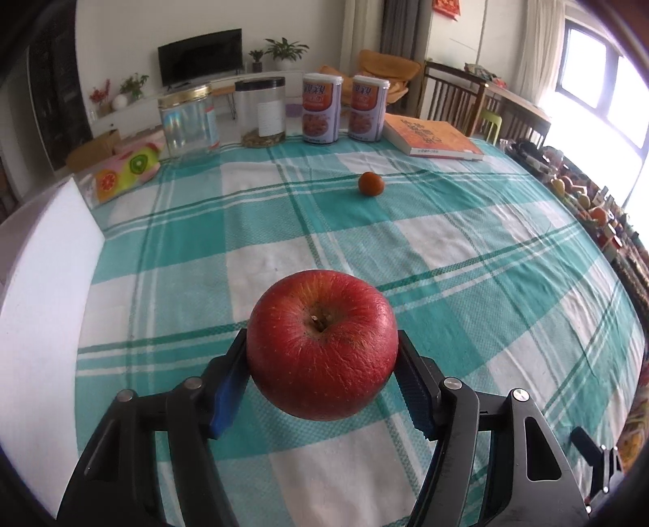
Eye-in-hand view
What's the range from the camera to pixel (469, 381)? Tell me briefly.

The scene depth at pixel (469, 381) is 15.5 cm.

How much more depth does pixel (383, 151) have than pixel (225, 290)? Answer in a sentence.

Behind pixel (225, 290), at a greater camera distance, sits pixel (383, 151), by 18.7 cm.

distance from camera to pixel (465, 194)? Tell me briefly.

The photo places pixel (465, 194) at a depth of 31.8 cm.

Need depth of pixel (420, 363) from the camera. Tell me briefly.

The scene depth at pixel (420, 363) is 8.1 cm.

